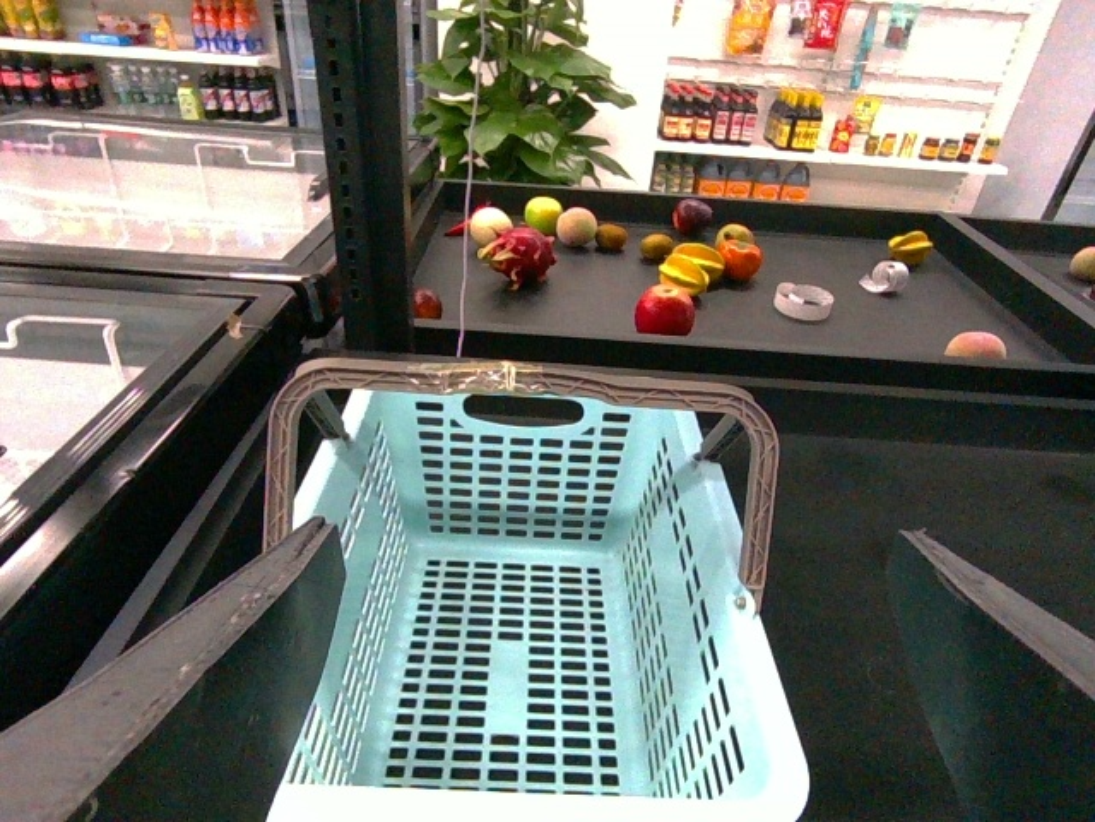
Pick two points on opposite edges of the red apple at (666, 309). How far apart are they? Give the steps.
Real size ≈ 9.3 cm
Endpoints: (635, 309), (693, 309)
Size in pixels = 693 − 635 = 58 px
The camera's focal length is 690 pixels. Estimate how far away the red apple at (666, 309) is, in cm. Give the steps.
Depth = focal length × real size ÷ size in pixels = 690 × 9.3 ÷ 58 = 110.6 cm
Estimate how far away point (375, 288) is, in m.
0.858
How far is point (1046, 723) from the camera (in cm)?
7.2
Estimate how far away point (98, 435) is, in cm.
56.8
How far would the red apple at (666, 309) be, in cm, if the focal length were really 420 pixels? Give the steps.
Depth = focal length × real size ÷ size in pixels = 420 × 9.3 ÷ 58 = 67.3 cm
